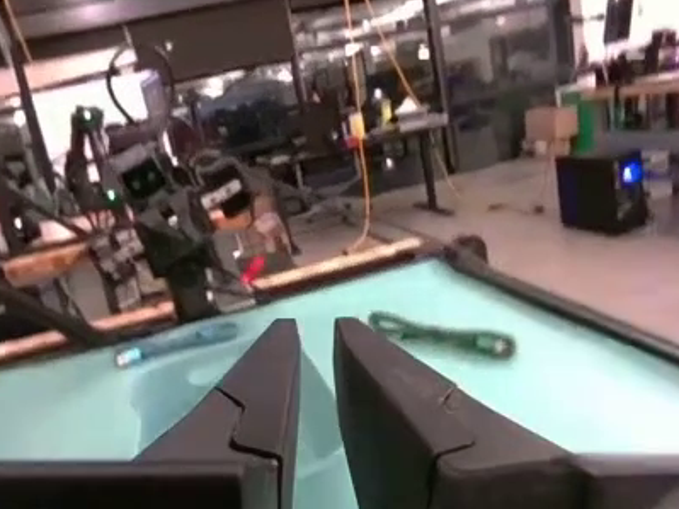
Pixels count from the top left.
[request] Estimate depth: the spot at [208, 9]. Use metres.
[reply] about 3.909 m
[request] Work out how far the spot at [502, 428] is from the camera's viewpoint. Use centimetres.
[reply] about 6.8 cm
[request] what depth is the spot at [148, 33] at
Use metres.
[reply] about 3.802 m
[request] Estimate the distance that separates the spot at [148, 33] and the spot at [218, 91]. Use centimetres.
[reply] about 63.0 cm
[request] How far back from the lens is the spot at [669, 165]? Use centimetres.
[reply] about 339.3 cm
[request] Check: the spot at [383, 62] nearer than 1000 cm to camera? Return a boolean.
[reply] true
